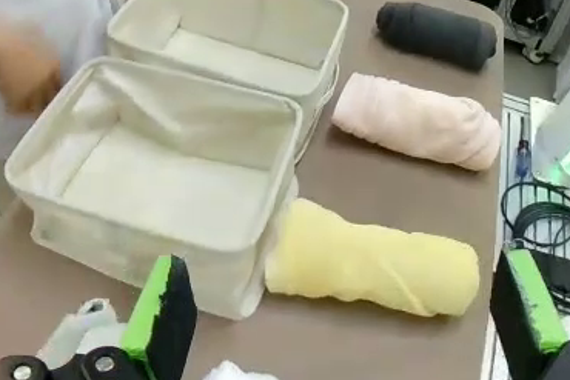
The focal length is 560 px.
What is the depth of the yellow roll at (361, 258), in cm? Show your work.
Real size: about 22.5 cm
Endpoints: (276, 244), (480, 278)
Size in pixels = sqrt((480 - 276)^2 + (278 - 244)^2) = 207 px
Depth = focal length * real size / size in pixels = 560 * 22.5 / 207 = 60.9 cm
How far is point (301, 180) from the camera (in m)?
0.722
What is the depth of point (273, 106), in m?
0.638
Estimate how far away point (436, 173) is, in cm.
77.6
